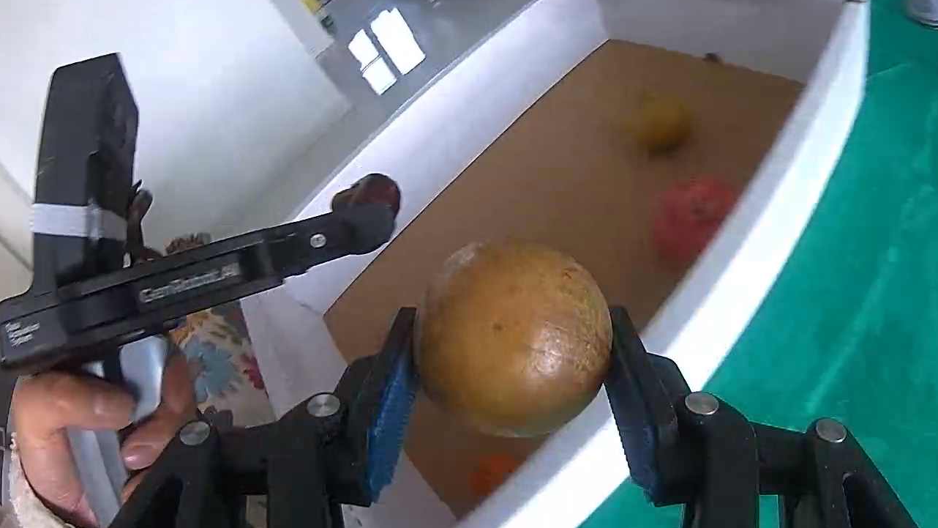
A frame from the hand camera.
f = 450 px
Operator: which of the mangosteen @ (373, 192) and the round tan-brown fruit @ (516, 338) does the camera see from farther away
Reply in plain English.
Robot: That would be the mangosteen.
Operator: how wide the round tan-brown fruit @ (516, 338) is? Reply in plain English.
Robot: About 0.04 meters.
